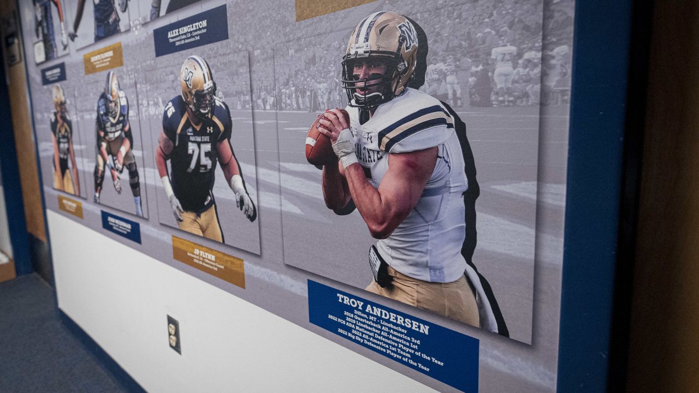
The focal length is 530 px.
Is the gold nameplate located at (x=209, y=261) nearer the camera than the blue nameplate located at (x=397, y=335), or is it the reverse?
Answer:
The blue nameplate
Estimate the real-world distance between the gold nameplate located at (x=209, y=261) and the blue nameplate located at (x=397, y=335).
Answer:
About 62.7 cm
